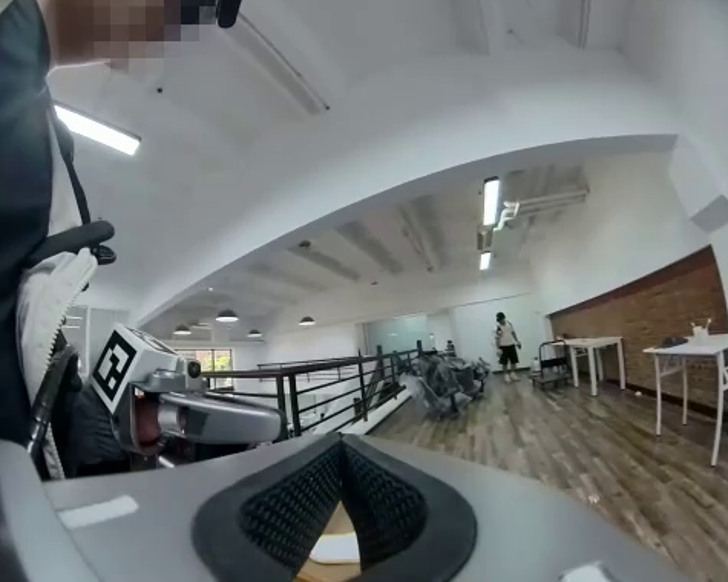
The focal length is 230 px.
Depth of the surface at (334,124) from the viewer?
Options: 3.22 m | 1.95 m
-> 1.95 m
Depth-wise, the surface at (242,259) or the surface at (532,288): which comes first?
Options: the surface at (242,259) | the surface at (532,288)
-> the surface at (242,259)
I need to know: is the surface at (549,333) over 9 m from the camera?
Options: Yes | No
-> No
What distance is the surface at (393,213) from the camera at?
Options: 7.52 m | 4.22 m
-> 4.22 m
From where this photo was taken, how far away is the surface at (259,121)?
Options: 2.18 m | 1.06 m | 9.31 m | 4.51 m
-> 2.18 m
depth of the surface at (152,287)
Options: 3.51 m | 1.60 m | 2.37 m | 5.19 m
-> 3.51 m
